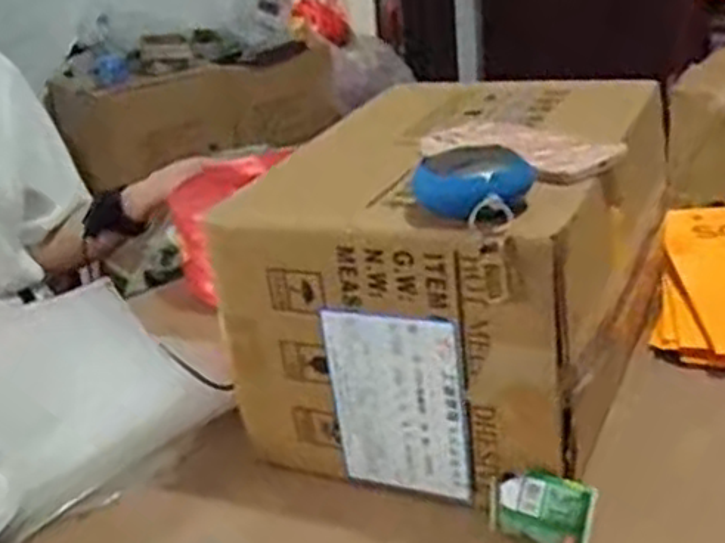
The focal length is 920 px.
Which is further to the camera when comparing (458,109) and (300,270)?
(458,109)

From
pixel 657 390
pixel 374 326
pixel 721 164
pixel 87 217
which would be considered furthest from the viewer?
pixel 721 164

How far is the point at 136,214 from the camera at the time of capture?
1.25m

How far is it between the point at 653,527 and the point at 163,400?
0.44m

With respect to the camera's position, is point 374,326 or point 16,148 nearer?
point 374,326

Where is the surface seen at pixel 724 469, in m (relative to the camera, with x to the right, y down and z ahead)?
(0.285, 0.156, 0.730)

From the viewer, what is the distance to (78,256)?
1314 mm

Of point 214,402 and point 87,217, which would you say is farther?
point 87,217

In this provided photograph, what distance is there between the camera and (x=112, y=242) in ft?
4.23

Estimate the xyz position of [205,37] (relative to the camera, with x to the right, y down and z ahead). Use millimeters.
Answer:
(-425, -636, 2510)

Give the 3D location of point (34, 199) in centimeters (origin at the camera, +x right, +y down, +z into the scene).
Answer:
(-47.1, -10.3, 132.6)

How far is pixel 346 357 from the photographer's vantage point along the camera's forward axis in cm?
70.4

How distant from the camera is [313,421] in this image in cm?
74.9

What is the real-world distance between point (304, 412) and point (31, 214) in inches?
28.93

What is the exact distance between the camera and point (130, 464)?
2.635ft

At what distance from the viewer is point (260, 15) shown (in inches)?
101.85

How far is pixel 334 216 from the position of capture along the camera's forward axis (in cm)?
78.2

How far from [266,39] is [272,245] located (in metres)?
1.99

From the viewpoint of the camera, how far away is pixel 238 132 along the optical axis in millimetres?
2437

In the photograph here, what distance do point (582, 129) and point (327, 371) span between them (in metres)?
0.29

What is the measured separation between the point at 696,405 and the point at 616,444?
9.7cm

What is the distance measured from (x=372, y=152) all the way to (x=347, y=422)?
0.26m

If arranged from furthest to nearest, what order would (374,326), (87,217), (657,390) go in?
1. (87,217)
2. (657,390)
3. (374,326)
